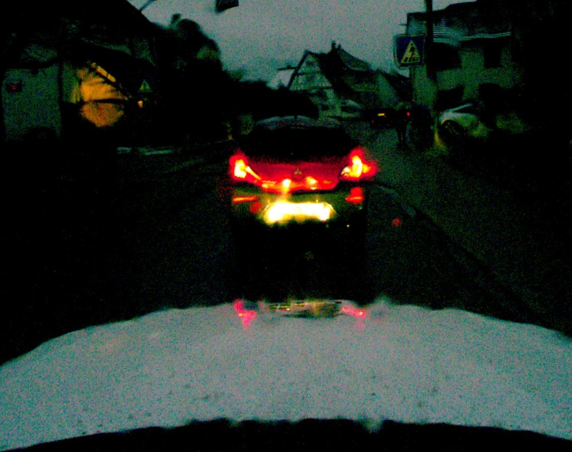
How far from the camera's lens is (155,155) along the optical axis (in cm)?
1871

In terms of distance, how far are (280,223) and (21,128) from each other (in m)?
22.9

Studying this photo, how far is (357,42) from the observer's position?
12.0m

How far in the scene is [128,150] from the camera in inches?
819

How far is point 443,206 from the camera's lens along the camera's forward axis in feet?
25.0

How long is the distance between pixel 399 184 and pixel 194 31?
165ft

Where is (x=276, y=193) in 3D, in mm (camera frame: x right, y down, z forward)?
(-99, -342, 5636)

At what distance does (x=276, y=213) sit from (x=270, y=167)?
1.64 ft

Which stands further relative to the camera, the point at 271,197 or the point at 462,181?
the point at 462,181

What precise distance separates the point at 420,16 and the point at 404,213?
35.1m

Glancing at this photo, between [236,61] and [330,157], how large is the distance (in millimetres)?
26090

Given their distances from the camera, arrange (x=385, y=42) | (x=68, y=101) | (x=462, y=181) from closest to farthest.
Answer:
(x=462, y=181) < (x=385, y=42) < (x=68, y=101)

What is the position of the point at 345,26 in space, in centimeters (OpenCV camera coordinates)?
(146, -466, 1156)

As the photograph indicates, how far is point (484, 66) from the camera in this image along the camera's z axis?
33897 millimetres

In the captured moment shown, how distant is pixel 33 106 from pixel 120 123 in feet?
13.4

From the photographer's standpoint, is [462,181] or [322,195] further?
[462,181]

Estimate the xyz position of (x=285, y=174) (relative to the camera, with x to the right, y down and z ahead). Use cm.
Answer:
(0, -55, 563)

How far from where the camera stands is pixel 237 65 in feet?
98.7

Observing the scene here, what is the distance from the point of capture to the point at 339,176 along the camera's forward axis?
568 centimetres

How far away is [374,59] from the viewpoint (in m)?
11.9

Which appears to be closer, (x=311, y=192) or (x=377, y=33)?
(x=311, y=192)

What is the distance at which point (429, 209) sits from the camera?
7.50 metres

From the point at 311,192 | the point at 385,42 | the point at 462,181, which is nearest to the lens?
the point at 311,192
